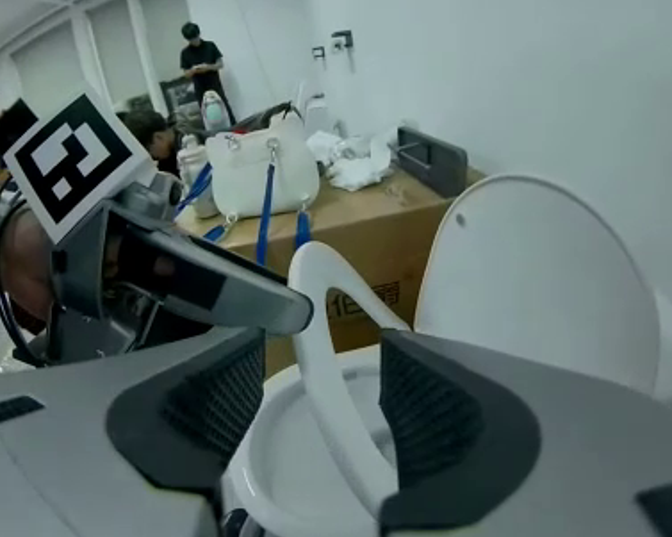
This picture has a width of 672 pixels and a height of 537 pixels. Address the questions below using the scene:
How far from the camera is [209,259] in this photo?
0.433ft

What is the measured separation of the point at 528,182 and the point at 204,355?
1.014 ft

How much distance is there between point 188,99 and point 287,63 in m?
1.61

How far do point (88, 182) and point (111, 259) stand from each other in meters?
0.04

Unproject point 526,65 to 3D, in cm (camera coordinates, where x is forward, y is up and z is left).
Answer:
(35.6, 35.6, -37.4)

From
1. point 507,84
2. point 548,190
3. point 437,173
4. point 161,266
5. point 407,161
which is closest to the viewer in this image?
point 161,266

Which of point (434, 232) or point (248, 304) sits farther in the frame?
point (434, 232)

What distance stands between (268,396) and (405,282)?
16.00 inches

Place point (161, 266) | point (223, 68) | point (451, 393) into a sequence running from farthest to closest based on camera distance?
point (223, 68) → point (161, 266) → point (451, 393)

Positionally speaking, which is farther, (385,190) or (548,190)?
(385,190)

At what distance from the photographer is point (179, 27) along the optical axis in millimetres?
2318

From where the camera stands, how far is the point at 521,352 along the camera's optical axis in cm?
29.6

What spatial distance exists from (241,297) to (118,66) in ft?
15.60

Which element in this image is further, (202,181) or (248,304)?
(202,181)

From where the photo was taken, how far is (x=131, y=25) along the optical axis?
2121 mm

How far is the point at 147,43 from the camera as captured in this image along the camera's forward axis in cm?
236.2

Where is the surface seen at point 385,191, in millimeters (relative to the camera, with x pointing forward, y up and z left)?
(622, 179, -122)

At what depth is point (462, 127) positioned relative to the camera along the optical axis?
0.63 metres

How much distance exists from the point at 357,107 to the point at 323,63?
1.20m

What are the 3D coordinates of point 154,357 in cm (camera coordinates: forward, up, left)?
(7.9, -3.2, 5.8)

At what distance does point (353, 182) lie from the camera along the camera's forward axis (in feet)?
2.11

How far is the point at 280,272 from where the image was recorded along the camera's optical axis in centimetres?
57.1

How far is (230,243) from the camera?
1.704 ft
